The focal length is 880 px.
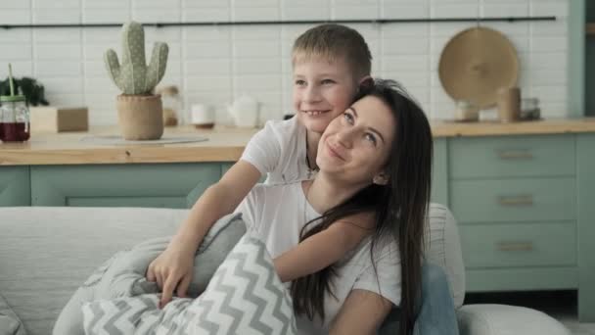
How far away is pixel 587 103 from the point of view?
4.26 meters

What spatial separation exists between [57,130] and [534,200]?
6.65ft

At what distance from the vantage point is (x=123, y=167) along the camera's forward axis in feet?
10.3

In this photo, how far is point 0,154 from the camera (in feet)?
10.1

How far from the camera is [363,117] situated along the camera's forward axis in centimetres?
180

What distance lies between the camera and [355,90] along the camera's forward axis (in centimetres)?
207

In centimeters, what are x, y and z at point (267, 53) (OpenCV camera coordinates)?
(-14, -54, 413)

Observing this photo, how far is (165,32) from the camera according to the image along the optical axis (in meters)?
4.11

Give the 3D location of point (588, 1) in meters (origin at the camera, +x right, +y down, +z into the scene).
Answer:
(1.41, -0.80, 4.24)

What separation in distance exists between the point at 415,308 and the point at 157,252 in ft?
1.74

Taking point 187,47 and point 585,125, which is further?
point 187,47

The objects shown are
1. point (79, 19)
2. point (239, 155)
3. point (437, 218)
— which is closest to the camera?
point (437, 218)

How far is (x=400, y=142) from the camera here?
1802 millimetres

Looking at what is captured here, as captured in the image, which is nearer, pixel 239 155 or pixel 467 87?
pixel 239 155

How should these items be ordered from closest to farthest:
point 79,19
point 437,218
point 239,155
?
1. point 437,218
2. point 239,155
3. point 79,19

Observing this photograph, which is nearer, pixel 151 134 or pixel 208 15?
pixel 151 134

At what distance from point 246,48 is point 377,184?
2313 mm

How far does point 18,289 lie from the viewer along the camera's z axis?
204 centimetres

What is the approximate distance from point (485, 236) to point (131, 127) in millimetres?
1480

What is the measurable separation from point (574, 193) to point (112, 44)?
7.15ft

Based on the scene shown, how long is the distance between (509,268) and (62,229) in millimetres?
2097

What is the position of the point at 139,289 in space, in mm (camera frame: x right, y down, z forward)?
(-296, 228, 1642)

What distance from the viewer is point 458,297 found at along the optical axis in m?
1.93
